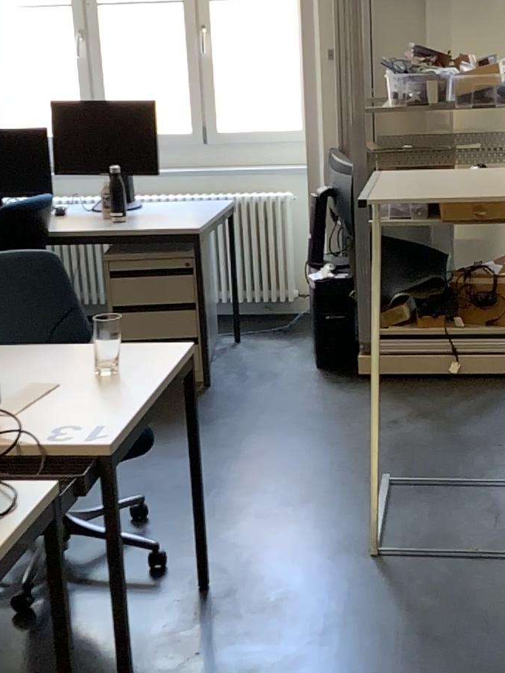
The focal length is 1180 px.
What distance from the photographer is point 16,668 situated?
3.06m

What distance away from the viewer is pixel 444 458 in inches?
172

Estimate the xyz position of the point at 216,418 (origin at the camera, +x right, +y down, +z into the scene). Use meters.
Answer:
(-0.15, 0.34, 4.92)

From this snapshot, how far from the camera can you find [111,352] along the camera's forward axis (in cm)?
325

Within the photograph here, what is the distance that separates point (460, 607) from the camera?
128 inches

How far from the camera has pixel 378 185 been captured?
3252 mm

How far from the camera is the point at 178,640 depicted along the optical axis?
3.15 metres

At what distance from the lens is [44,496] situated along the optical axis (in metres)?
2.34

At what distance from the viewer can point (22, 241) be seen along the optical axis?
9.56 ft

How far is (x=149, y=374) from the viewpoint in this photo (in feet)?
9.87
